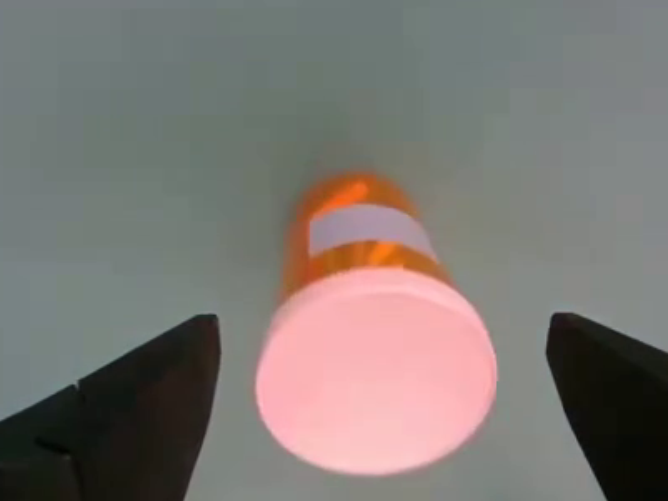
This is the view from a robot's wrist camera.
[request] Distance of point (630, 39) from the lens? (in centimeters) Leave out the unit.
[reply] 13.6
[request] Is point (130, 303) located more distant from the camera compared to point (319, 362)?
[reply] Yes.
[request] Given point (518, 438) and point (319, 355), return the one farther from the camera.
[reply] point (518, 438)
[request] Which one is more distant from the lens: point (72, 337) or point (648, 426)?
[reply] point (72, 337)
